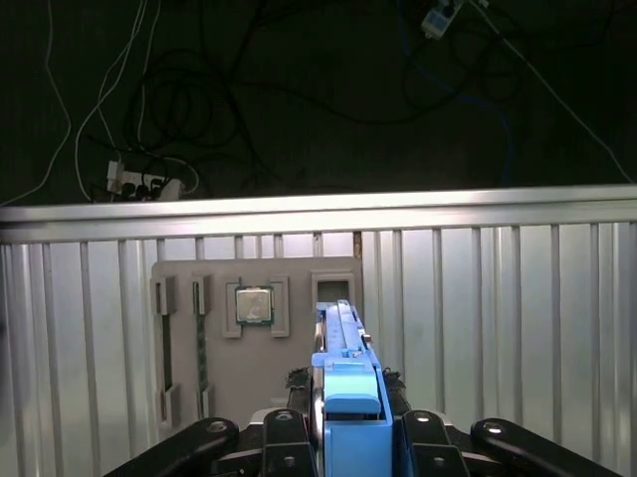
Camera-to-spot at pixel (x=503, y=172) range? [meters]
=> 1.22 metres
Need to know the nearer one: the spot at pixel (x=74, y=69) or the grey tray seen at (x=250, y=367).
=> the grey tray seen at (x=250, y=367)
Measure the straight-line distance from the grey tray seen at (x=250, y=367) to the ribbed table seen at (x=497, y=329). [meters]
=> 0.25 metres
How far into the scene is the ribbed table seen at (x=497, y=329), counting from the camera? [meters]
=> 0.40 metres
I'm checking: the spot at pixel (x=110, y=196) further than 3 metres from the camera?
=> no
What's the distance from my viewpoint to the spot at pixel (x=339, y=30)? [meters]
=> 1.19 metres
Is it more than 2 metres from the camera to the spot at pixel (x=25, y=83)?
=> no
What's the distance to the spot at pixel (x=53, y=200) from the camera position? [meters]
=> 1.24 metres
